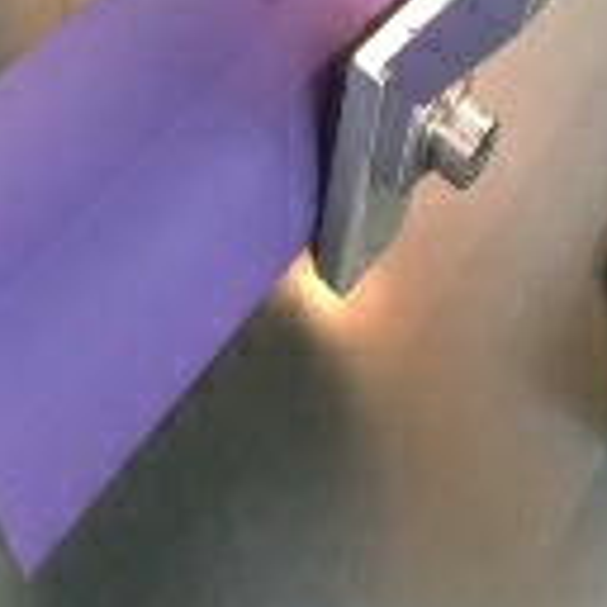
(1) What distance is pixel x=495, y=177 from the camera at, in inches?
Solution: Roughly 8.1 inches
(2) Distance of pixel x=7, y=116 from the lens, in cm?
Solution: Roughly 11.2 centimetres
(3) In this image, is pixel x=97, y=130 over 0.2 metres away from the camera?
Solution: No
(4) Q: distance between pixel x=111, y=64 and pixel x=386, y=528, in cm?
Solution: Roughly 8.9 centimetres
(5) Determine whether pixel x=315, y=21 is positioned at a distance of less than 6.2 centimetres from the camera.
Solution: No
